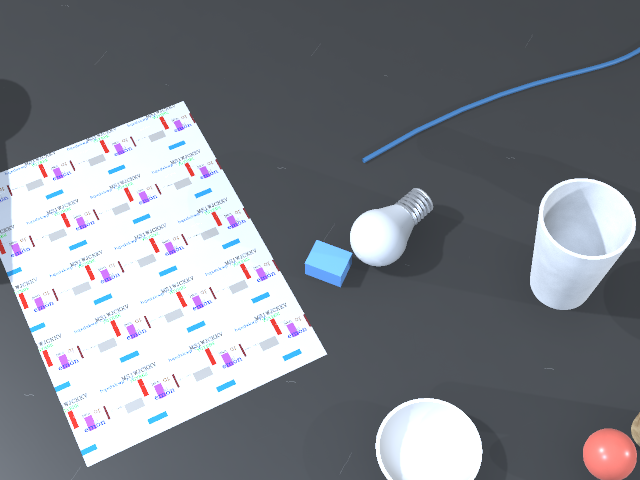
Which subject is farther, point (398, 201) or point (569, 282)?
point (398, 201)

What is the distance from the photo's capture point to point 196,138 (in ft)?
3.20

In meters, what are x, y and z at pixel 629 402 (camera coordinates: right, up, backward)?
(0.249, -0.131, -0.843)

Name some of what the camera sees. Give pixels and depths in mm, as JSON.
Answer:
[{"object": "ball", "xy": [609, 454], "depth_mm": 781}]

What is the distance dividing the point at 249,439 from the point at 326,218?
0.21 metres

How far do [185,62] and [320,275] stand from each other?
275mm

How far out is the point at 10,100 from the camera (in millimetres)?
999

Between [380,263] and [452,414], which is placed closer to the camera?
[452,414]

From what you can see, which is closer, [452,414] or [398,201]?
[452,414]

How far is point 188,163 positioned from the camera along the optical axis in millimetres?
962

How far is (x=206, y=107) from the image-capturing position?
0.99m

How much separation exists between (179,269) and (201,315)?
0.162 ft

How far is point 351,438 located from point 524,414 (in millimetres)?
140

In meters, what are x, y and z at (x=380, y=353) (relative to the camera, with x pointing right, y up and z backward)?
(0.050, -0.094, -0.864)

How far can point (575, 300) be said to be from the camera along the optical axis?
0.87 meters

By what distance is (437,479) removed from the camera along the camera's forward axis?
2.643ft

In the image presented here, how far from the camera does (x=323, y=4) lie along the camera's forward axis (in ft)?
3.49

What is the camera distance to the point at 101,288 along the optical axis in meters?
0.90
